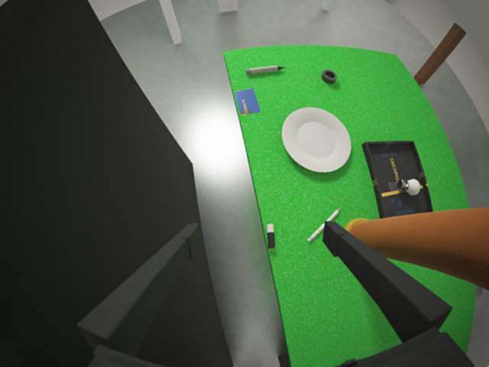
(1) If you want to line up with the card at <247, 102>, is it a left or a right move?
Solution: left
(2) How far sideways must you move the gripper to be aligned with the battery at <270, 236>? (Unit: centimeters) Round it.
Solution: right: 3
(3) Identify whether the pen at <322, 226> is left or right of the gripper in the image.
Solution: right
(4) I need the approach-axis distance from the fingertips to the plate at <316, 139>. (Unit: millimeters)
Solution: 321
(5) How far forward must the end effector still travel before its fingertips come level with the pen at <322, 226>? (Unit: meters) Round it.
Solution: 0.23
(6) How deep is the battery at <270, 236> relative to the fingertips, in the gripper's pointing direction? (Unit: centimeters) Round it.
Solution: 21
